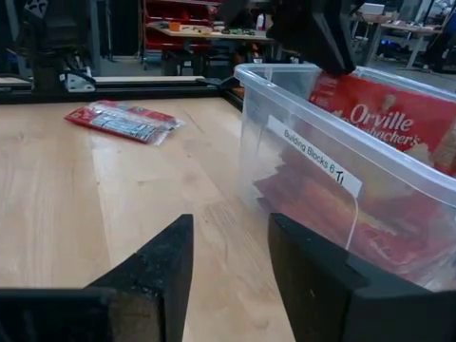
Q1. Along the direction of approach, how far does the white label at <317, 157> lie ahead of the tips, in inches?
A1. around 4.6 in

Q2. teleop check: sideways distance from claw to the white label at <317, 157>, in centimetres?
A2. 7.4 cm to the right

